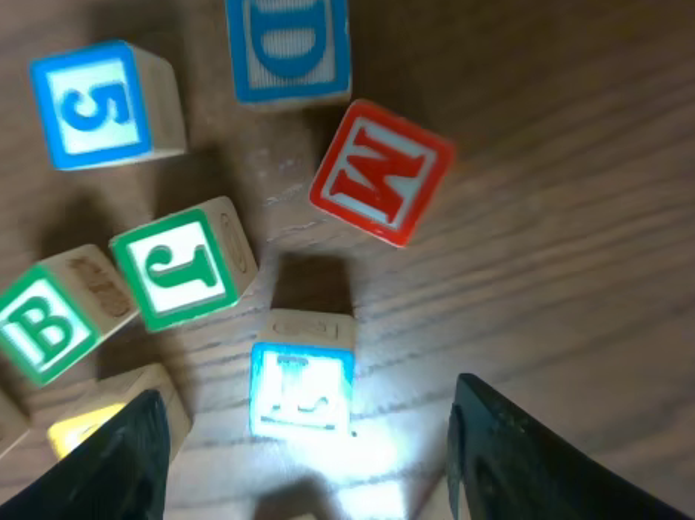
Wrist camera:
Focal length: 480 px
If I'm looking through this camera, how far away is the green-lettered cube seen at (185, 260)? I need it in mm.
approximately 137 mm
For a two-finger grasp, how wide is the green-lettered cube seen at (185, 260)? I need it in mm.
approximately 39 mm
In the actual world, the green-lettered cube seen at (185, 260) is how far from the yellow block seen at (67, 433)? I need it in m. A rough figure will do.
approximately 0.07 m
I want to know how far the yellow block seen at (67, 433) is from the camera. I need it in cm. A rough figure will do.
approximately 15 cm
